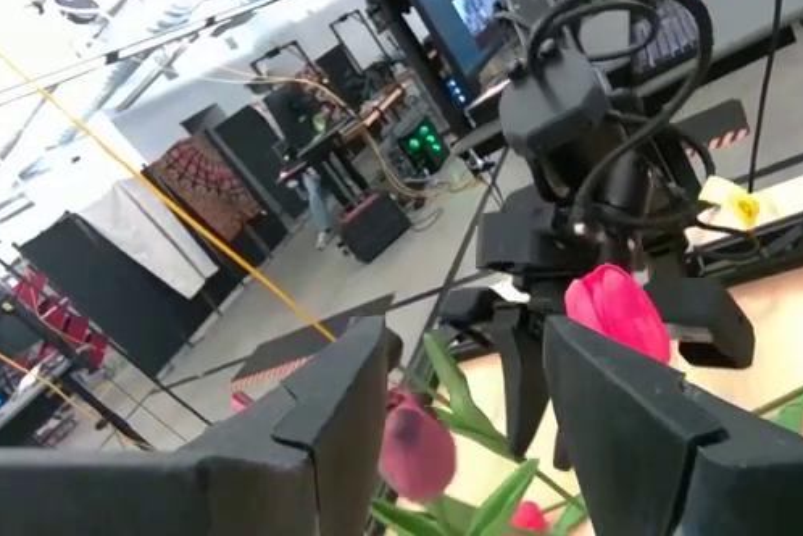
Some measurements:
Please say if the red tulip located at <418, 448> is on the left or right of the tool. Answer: left
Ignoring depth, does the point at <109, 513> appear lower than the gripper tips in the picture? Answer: yes
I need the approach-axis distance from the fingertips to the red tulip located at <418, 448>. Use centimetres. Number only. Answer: 7.3
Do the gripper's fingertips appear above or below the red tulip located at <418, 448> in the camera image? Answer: above
